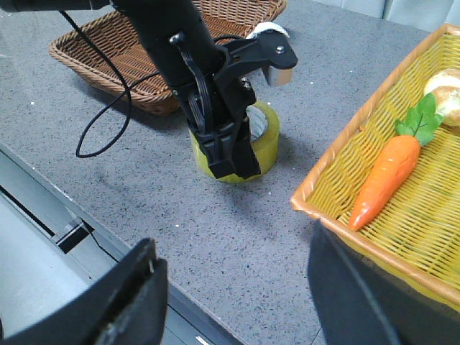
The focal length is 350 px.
Along the approach direction, how far is the toy carrot at column 395, row 163 past the fingertips? Measure in centimetres. Roughly is fine. Write numbers in words.
twenty-seven centimetres
If the jaws kept going straight ahead, would they pass within 2.3 centimetres of the tape at column 264, row 120?
no
What's the fingertip-to-target distance if the target is the yellow woven basket at column 412, row 238? Measure in centimetres. Roughly is fine. Write numbers in words.
thirty-one centimetres
The toy carrot at column 395, row 163: left or right of the hand?
right
What is the projected distance from the fingertips to the tape at column 264, row 120 along the approach direction? Measure in centimetres. Roughly is fine. Write numbers in words.
thirty-three centimetres
